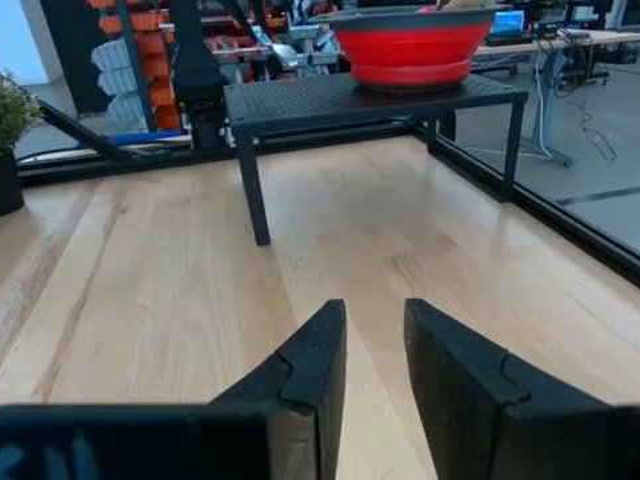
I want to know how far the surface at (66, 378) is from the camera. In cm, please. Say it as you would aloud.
Thirty-three centimetres
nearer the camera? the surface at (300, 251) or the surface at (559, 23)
The surface at (300, 251)
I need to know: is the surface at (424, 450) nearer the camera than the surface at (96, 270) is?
Yep
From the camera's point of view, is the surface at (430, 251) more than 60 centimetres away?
Nope
